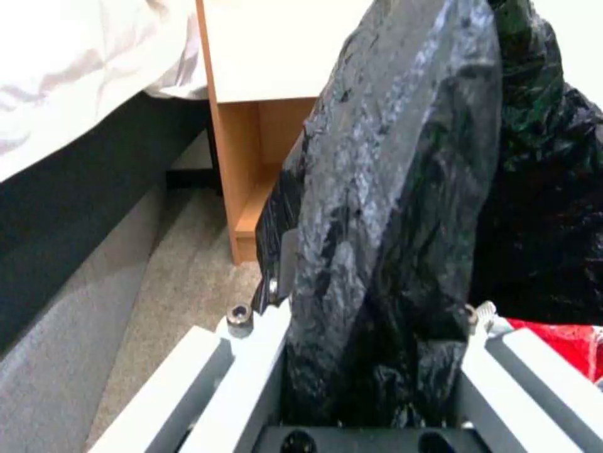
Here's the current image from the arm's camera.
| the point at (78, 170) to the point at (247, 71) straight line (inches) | 11.0 |
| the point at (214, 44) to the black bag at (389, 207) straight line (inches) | 20.9 |
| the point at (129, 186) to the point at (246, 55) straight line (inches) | 9.6 |
